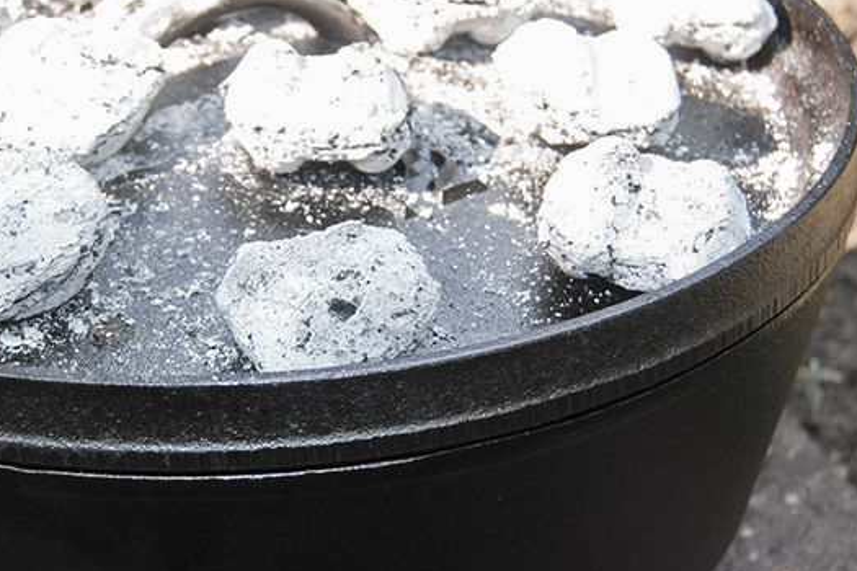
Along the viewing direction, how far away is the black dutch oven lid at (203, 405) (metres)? 0.506 metres.
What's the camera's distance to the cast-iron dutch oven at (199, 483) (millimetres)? Roughly 518 millimetres from the viewpoint.
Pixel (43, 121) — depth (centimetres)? The depth is 58.9 centimetres.
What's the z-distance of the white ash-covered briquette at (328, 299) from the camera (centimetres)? About 53.0 centimetres from the camera.
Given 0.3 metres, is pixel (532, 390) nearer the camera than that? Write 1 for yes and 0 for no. 0
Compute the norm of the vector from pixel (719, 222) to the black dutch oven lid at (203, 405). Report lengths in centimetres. I'd say 14.6 centimetres.
